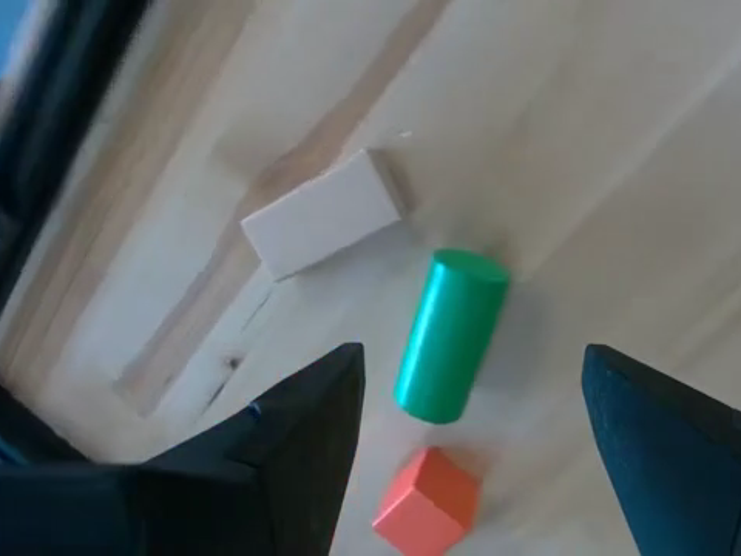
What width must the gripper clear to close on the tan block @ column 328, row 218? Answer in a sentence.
Measured across, the tan block @ column 328, row 218 comes to 0.029 m.
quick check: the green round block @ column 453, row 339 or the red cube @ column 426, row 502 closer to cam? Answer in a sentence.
Measured from the camera, the closer of the green round block @ column 453, row 339 and the red cube @ column 426, row 502 is the green round block.
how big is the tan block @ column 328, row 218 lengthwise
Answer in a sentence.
The estimate for the length of the tan block @ column 328, row 218 is 0.063 m.
